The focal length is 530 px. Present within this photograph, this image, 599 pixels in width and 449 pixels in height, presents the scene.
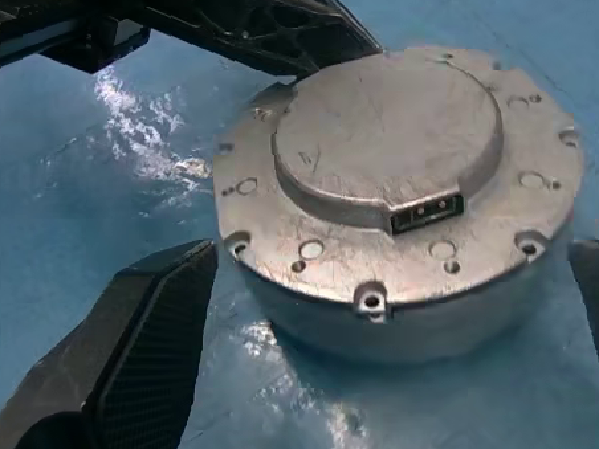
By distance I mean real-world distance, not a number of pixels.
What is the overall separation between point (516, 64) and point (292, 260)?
14.2cm

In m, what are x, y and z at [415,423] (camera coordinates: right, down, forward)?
(0.028, 0.048, 0.127)

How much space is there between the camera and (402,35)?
226 millimetres

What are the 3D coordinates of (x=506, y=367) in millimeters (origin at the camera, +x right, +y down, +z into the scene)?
(52, 36, 129)

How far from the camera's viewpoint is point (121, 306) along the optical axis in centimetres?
7.4

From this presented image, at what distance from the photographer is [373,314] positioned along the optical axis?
0.339ft

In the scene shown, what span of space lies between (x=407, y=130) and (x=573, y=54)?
0.118 m

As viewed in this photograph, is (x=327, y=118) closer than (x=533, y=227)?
No

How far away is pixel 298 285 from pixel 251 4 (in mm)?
77

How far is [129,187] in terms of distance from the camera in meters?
0.200

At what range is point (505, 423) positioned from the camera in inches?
4.82

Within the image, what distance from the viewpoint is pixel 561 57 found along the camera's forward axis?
0.196 m

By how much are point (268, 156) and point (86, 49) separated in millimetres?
63

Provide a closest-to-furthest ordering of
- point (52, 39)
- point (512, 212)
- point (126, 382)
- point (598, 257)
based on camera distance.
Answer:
point (126, 382) → point (598, 257) → point (512, 212) → point (52, 39)

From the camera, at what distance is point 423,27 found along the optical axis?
0.742ft

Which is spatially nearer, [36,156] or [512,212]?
[512,212]

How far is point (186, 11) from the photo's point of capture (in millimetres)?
140

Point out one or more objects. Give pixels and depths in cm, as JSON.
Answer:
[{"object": "lid", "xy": [390, 138], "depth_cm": 12.1}]
